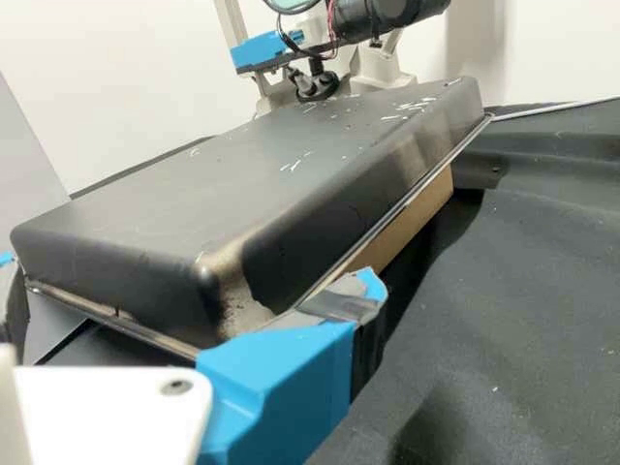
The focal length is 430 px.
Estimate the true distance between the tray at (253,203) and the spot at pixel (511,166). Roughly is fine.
About 35 cm
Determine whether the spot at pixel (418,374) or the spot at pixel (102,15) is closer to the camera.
The spot at pixel (418,374)
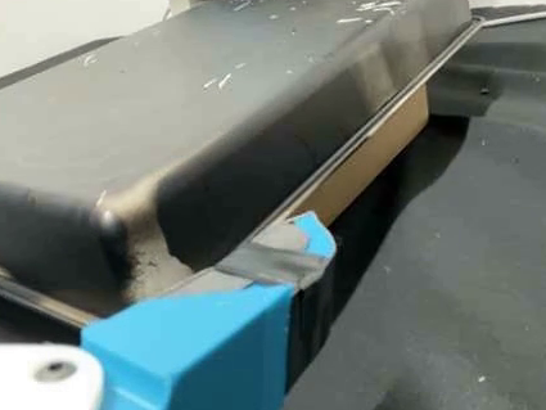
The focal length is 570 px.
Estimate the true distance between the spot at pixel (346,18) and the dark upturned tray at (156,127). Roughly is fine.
About 17 cm
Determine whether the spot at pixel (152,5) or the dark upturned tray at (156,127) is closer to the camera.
The dark upturned tray at (156,127)
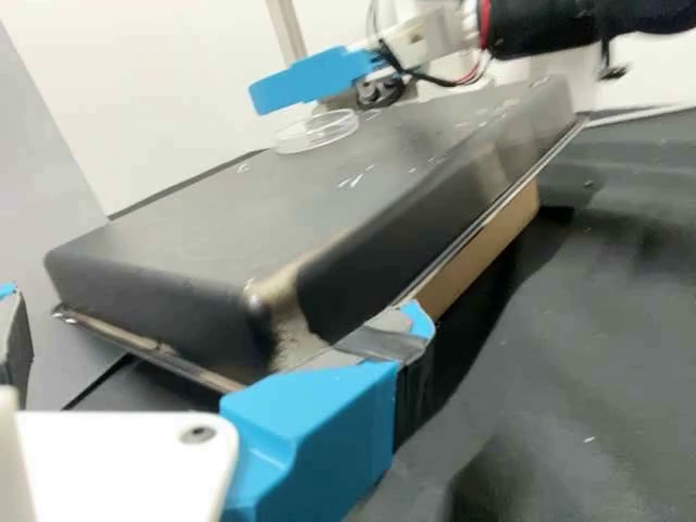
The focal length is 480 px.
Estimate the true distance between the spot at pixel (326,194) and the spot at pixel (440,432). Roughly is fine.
About 15 cm
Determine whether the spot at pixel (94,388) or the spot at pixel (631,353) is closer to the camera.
The spot at pixel (631,353)
